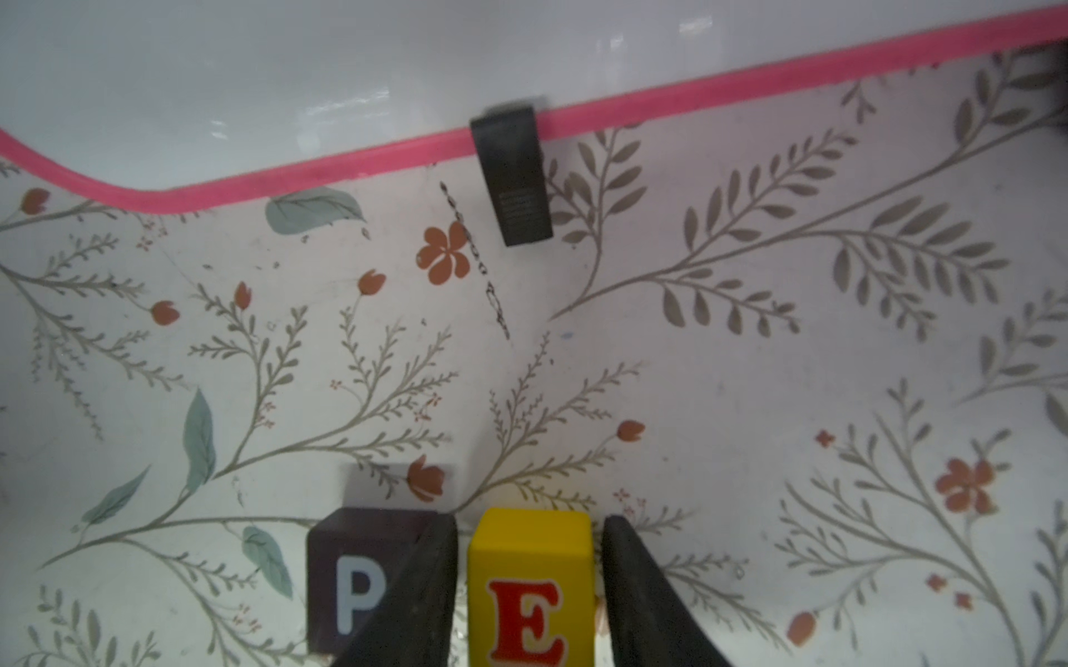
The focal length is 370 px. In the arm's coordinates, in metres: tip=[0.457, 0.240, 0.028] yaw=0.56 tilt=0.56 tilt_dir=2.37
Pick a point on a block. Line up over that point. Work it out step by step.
Block: pixel (532, 547)
Spot straight below the gripper: (531, 542)
Error right in the picture ~ 0.001 m
Error up in the picture ~ 0.004 m
Picture right, in the arm's axes = (cos(yaw), sin(yaw)) = (cos(0.56), sin(0.56)) = (0.847, 0.531)
Picture up, in the arm's axes = (-sin(yaw), cos(yaw)) = (-0.531, 0.847)
Move = error right * picture right + error up * picture up = 0.001 * (0.847, 0.531) + 0.004 * (-0.531, 0.847) = (-0.001, 0.004) m
Goal = tip + move = (0.457, 0.240) + (-0.001, 0.004) = (0.456, 0.244) m
Length of the move = sqrt((-0.001)**2 + 0.004**2) = 0.004 m
Already lined up (within 0.02 m)? 0.004 < 0.02, so yes
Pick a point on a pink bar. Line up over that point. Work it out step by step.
Pink bar: pixel (306, 177)
Spot straight below the gripper: (531, 542)
Error right in the picture ~ -0.052 m
Error up in the picture ~ 0.083 m
Picture right, in the arm's axes = (cos(yaw), sin(yaw)) = (cos(0.56), sin(0.56)) = (0.847, 0.531)
Picture up, in the arm's axes = (-sin(yaw), cos(yaw)) = (-0.531, 0.847)
Move = error right * picture right + error up * picture up = -0.052 * (0.847, 0.531) + 0.083 * (-0.531, 0.847) = (-0.088, 0.043) m
Goal = tip + move = (0.457, 0.240) + (-0.088, 0.043) = (0.369, 0.283) m
Length of the move = sqrt((-0.088)**2 + 0.043**2) = 0.098 m
Already lined up (within 0.02 m)? 0.098 >= 0.02, so no
